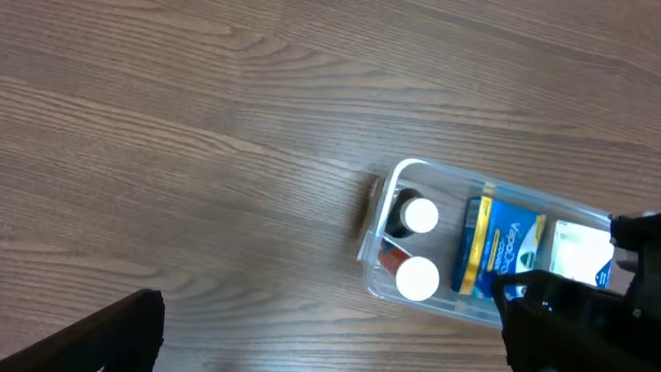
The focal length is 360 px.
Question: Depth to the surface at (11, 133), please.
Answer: 37.7 centimeters

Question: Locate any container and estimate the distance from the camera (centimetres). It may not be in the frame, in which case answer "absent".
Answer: (372, 237), 31.9 centimeters

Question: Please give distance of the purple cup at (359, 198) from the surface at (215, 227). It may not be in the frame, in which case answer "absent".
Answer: absent

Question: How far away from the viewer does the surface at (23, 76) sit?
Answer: 37.9 centimeters

